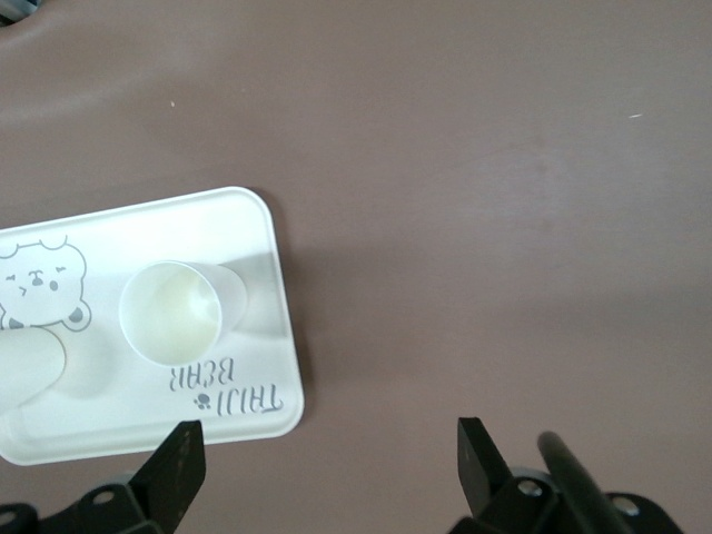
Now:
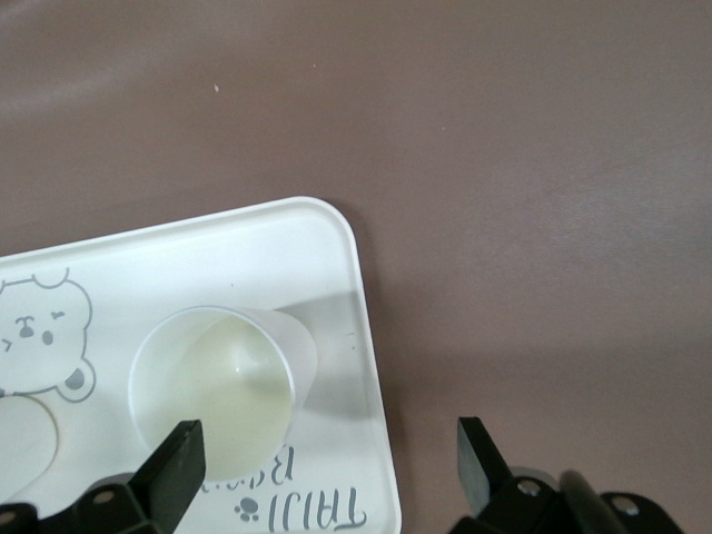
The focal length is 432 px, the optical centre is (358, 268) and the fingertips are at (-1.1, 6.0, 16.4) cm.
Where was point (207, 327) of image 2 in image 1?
[170, 275]
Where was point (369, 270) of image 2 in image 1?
[282, 237]
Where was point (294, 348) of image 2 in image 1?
[227, 289]
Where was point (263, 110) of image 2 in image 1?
[207, 122]
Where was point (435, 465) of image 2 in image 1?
[329, 370]
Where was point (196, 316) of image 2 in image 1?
[161, 268]
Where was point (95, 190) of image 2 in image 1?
[83, 178]
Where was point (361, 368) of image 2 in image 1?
[277, 305]
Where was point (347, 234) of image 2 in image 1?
[265, 213]
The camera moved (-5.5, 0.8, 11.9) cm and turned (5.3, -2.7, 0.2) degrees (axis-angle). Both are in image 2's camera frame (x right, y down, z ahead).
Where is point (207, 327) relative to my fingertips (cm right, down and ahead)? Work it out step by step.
Same point in image 1: (170, 275)
Lens distortion: small, but the point shifts too little to triangulate reliably
Depth by eye ≈ 25.7 cm
Right of the camera = (x - centre x) · depth / focal length = (207 - 358) · 25.7 / 432 = -9.0 cm
Down from the camera = (y - centre y) · depth / focal length = (327 - 268) · 25.7 / 432 = 3.5 cm
From the fingertips = (right, down, depth) - fingertips = (-9.0, 3.5, 25.7) - (-1.1, 6.0, 16.4) = (-7.9, -2.5, 9.3) cm
Between the fingers? no
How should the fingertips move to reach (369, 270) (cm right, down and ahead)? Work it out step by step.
Same point in image 1: (282, 237)
Lens distortion: small
Without the rotation = (282, 237) rotated by (-5.3, 2.7, -0.2) degrees = (303, 277)
Shift in x = 303 - 369 = -66 px
Pixels from centre = 303 - 358 = -55 px
Depth = (focal length · move right - pixels from centre · move ahead) / shift = (432 · (-5.5) - (-55) · 11.9) / (-66) = (-2376 - (-654.5)) / (-66) = -1721.5 / (-66) = 26.1 cm
Right of the camera = (x - centre x) · depth / focal length = (369 - 358) · 26.1 / 432 = 0.7 cm
Down from the camera = (y - centre y) · depth / focal length = (270 - 268) · 26.1 / 432 = 0.1 cm
From the fingertips = (right, down, depth) - fingertips = (0.7, 0.1, 26.1) - (-1.1, 6.0, 16.4) = (1.8, -5.9, 9.7) cm
Between the fingers? no
